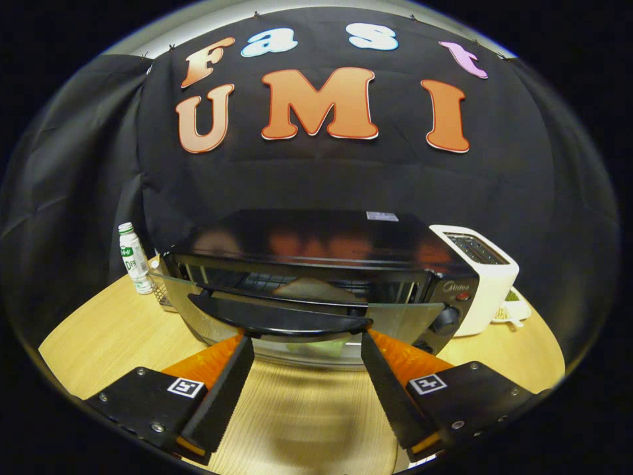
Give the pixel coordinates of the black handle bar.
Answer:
(278, 320)

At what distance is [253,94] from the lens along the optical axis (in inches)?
20.14

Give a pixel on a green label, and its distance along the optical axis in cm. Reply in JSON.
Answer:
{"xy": [129, 251], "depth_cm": 31.9}

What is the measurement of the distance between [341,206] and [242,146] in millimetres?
371

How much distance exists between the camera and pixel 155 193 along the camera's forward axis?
69.0 cm

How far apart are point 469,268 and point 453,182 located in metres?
0.51

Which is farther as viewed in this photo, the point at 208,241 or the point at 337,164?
the point at 337,164

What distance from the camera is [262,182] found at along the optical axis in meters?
0.62

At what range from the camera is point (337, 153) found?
0.56m

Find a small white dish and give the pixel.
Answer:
(514, 314)

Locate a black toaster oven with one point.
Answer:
[324, 244]

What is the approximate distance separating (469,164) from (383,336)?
0.65 meters

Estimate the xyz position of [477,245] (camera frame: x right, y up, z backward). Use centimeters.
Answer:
(26.7, -1.2, -28.6)

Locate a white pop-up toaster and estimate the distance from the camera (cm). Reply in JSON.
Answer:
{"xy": [482, 277], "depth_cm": 21.0}

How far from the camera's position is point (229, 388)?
76 millimetres

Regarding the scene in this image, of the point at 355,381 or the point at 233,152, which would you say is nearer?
the point at 355,381

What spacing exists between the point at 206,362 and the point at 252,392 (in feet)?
0.56

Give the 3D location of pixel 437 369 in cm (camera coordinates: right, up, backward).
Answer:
(6.3, -7.5, -7.6)

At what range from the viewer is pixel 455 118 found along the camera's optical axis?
1.470 ft

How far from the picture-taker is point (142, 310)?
1.018 ft

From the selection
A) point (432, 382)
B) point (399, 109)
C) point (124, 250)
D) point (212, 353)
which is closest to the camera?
point (432, 382)

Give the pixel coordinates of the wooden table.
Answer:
(106, 336)

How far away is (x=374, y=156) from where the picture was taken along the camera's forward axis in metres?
0.55
